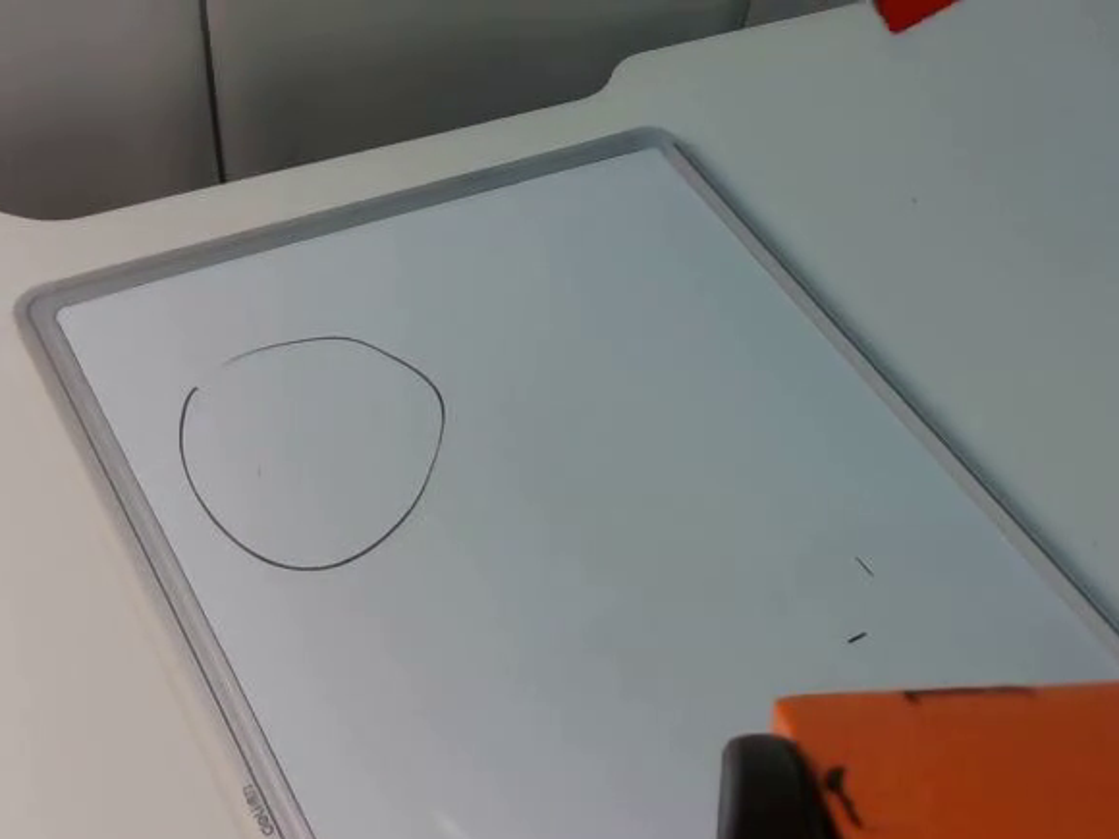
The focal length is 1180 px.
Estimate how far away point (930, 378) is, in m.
0.666
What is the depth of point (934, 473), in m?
0.617
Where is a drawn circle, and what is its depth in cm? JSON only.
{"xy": [309, 438], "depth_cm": 56.5}
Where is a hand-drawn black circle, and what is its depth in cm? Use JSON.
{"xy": [327, 338], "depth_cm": 60.4}
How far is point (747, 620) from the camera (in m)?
0.545
